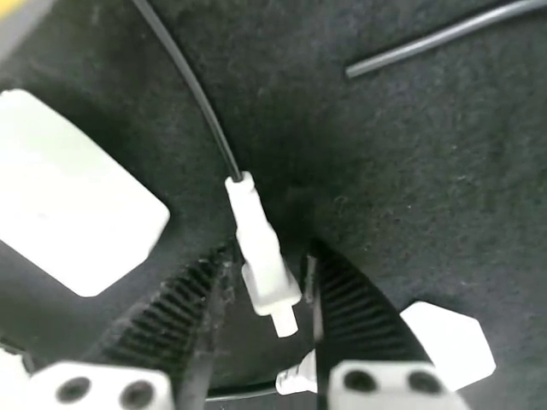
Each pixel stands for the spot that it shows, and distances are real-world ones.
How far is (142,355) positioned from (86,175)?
0.147 ft

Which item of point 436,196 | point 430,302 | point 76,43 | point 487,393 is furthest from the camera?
point 487,393

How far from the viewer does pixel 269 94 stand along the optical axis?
0.093 m

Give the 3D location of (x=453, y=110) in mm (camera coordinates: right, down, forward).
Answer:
(45, -22, 95)

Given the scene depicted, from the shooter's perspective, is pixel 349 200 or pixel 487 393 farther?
pixel 487 393

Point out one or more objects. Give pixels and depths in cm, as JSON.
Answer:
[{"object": "white plug", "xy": [263, 273], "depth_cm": 11.4}]

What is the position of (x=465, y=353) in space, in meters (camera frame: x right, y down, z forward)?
(0.068, 0.053, 0.135)

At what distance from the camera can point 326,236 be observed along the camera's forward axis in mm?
122

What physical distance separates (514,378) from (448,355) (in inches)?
2.76

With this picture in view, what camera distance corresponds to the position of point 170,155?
0.103 meters

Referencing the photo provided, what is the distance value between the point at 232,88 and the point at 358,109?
0.031m

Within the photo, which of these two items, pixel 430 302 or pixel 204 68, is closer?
pixel 204 68

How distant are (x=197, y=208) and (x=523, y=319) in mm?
131

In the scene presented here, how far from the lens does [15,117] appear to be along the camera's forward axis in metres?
0.090

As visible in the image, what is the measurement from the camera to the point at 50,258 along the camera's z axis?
100 millimetres

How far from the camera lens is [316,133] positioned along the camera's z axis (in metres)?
0.099

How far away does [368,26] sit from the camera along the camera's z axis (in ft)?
0.272

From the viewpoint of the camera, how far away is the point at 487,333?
15.4cm
